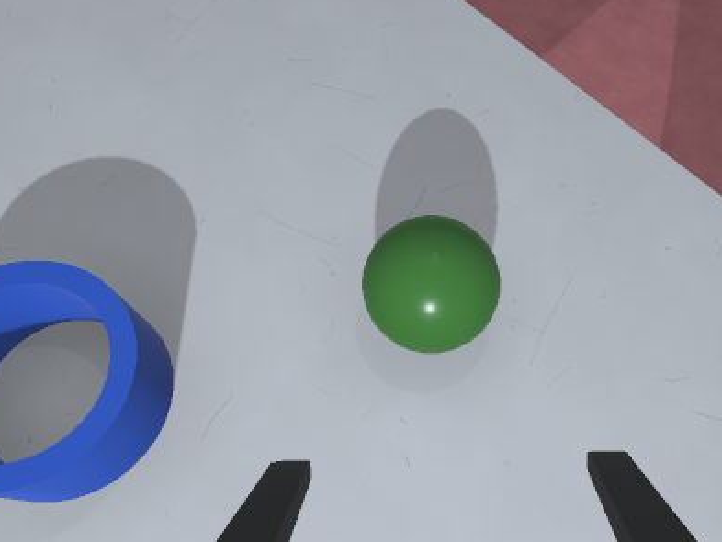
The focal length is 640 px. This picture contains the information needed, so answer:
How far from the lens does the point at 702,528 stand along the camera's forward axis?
0.924 feet

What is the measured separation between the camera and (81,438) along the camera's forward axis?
0.27 metres

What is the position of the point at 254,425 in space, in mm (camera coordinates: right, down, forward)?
(-50, 74, 314)

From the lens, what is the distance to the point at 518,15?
4.712 ft

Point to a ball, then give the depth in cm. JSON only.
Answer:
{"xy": [430, 283], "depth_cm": 27.1}

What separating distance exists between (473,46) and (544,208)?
120mm

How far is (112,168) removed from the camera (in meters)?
0.38

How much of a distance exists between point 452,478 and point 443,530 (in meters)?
0.02

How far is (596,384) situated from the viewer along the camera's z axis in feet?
1.02

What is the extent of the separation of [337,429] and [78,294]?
12.8 centimetres

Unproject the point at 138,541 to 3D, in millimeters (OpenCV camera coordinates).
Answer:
(-97, 120, 297)

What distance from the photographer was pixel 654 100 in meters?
1.33

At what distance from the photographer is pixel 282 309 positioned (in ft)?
1.11

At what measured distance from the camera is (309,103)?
0.39 m
